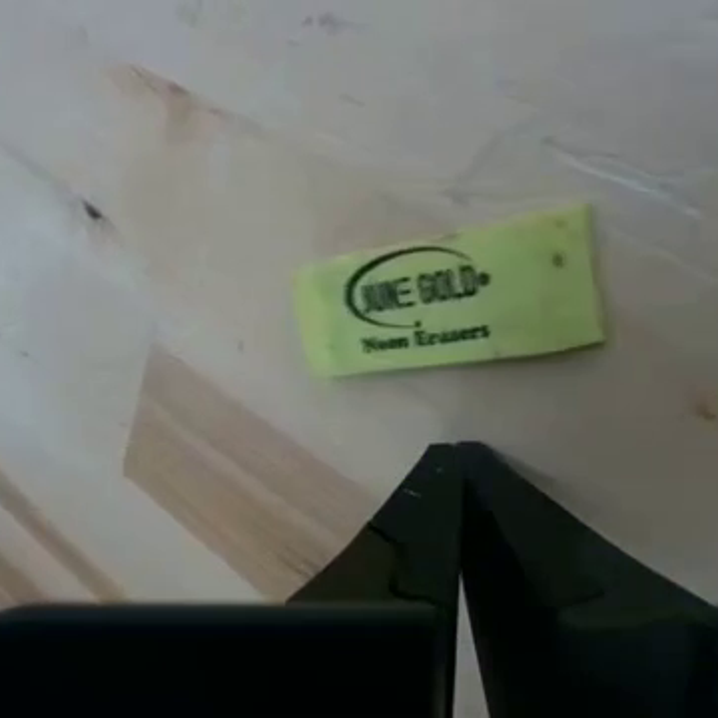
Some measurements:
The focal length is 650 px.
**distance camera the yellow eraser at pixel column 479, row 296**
3.6 in.

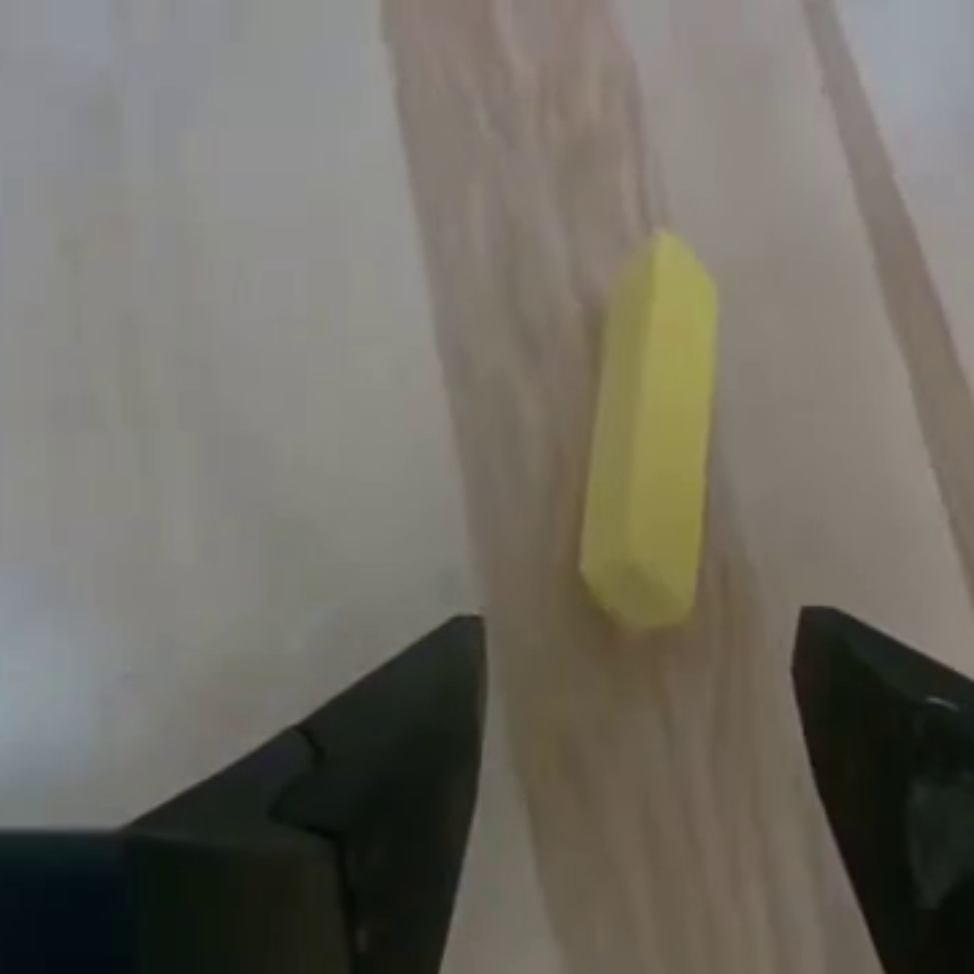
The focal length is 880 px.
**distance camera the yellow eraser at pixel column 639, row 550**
5.1 in.

